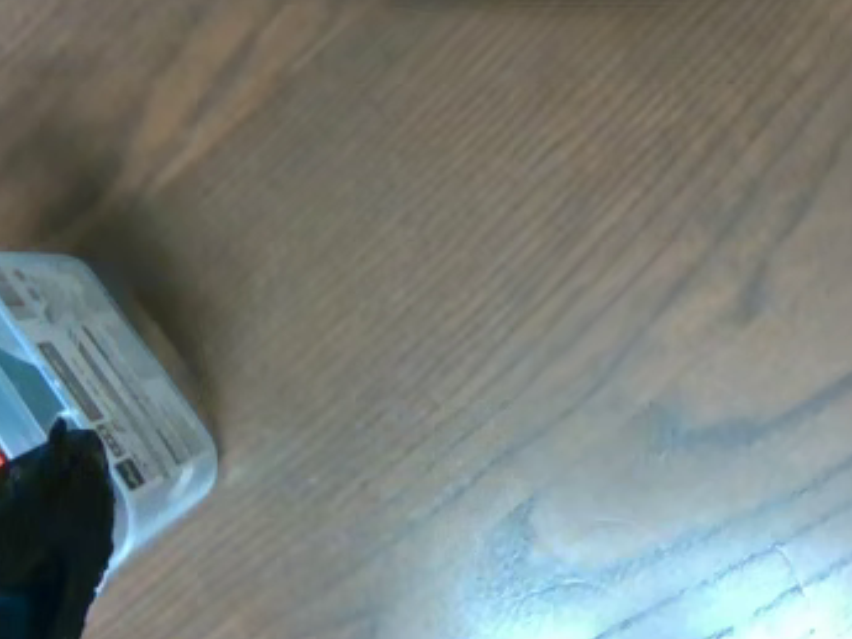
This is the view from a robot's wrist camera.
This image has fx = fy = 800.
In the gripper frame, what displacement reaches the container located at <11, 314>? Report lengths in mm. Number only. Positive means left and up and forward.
[152, -60, 135]
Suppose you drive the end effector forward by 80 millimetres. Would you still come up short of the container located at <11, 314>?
Yes.
